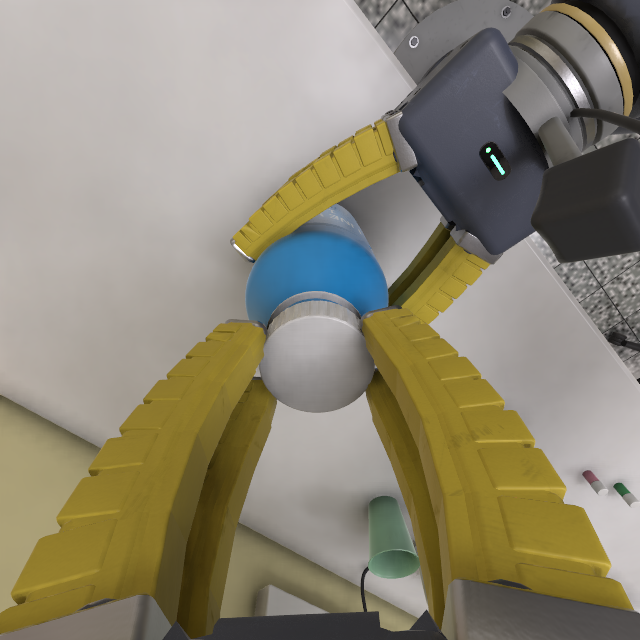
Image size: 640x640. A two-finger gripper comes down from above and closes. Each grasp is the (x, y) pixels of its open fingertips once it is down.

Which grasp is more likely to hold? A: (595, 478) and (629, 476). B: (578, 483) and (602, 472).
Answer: B

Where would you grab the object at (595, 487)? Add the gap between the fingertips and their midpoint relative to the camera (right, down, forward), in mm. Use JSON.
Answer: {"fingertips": [[578, 482], [602, 471]], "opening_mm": 36, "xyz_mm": [396, 230, 480]}

